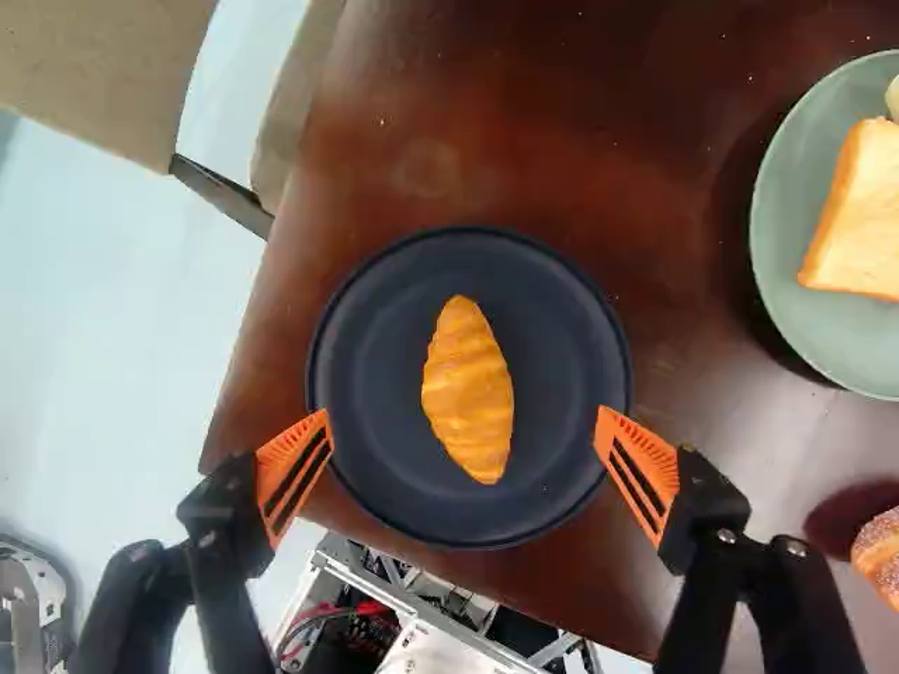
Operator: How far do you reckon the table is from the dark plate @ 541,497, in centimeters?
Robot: 30.6 cm
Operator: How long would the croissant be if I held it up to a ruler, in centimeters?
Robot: 13.0 cm
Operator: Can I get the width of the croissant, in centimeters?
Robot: 6.6 cm
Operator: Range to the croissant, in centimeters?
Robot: 23.1 cm
